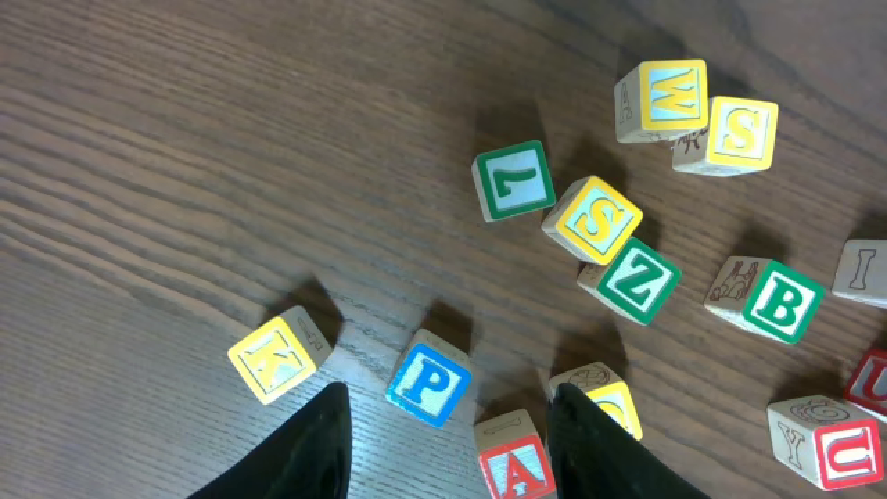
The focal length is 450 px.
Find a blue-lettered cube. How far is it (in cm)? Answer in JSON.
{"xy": [433, 369], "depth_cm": 20.0}
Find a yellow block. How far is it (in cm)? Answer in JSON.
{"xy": [269, 358], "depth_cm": 19.9}
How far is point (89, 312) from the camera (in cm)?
22.7
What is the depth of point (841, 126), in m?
0.23
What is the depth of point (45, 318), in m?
0.23
